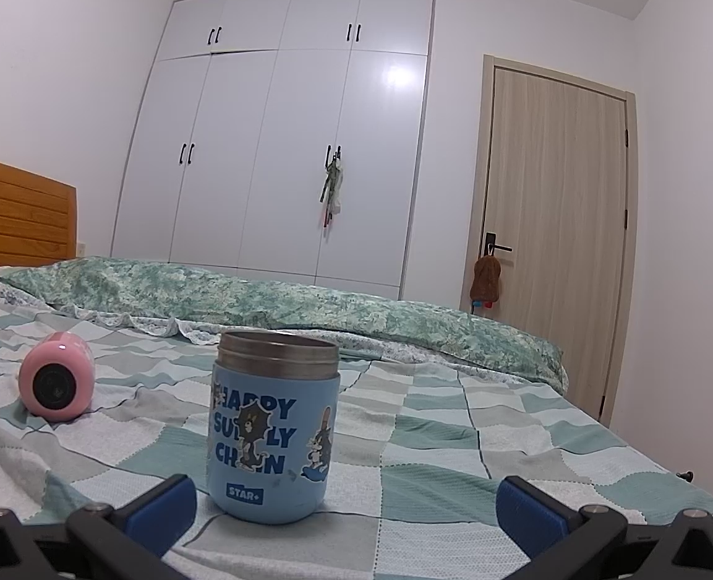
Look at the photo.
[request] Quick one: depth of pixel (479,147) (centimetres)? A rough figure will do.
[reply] 230 cm
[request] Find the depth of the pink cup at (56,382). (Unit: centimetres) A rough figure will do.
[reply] 36 cm
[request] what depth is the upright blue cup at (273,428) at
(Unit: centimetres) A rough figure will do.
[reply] 25 cm
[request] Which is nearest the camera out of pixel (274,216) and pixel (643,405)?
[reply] Pixel (643,405)
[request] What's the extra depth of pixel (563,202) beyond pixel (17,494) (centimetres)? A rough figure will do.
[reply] 203 cm
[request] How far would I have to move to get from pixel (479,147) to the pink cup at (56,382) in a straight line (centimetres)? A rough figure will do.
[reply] 231 cm
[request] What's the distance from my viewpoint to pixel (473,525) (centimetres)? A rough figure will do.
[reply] 27 cm
